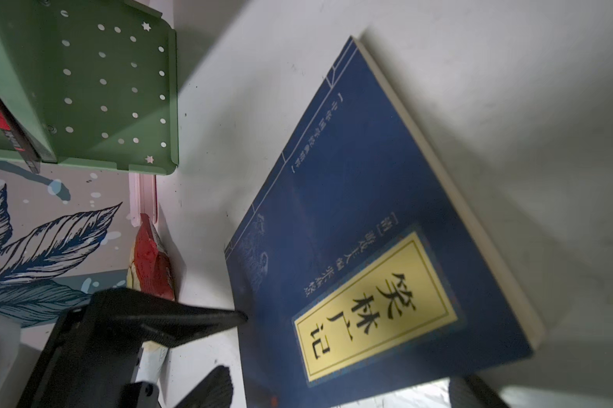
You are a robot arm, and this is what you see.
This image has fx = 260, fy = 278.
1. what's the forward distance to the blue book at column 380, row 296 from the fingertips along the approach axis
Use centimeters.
2.2
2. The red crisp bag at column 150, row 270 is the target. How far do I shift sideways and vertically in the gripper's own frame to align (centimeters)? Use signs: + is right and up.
-27.4, -12.6
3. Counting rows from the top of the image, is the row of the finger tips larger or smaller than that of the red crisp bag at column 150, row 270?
larger
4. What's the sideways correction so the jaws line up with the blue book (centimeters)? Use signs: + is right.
+1.5
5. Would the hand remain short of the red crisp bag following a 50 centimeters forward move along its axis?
nope
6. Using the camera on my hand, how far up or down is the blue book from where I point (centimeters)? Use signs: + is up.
+1.8
